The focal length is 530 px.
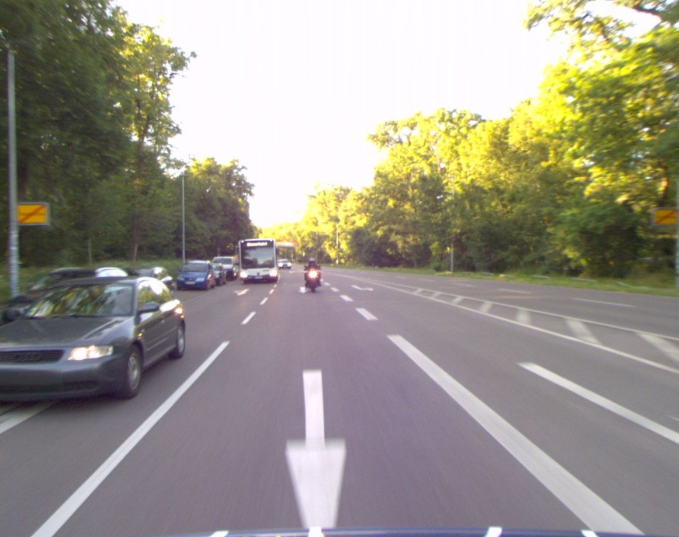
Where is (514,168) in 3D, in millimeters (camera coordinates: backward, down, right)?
(-48355, -8939, 15599)

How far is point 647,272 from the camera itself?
27217mm

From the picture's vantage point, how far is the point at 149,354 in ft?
22.1

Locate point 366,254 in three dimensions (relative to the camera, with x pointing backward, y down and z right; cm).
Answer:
(-7534, -194, 368)

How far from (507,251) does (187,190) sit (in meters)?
32.2

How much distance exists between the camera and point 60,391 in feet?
17.1

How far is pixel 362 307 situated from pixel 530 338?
7866mm

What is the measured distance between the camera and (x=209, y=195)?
57.4m

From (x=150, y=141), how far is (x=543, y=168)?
32.8 meters

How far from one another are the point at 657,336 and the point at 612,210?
18.0 meters

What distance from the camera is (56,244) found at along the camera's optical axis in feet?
95.4

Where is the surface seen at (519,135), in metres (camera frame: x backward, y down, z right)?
(-47.66, -11.79, 15.79)

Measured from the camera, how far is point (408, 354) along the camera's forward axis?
9172mm

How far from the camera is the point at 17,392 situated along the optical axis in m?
5.19

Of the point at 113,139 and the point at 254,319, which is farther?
the point at 113,139

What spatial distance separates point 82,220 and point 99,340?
93.6 ft

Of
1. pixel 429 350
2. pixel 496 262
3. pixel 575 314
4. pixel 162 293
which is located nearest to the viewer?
pixel 162 293

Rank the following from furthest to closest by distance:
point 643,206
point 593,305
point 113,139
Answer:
point 643,206 → point 113,139 → point 593,305

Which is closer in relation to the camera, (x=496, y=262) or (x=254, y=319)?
(x=254, y=319)

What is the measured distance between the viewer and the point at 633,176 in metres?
28.6

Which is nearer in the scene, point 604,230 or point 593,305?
point 593,305

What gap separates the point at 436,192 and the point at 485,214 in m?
9.35

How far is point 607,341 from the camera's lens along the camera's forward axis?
1007 centimetres
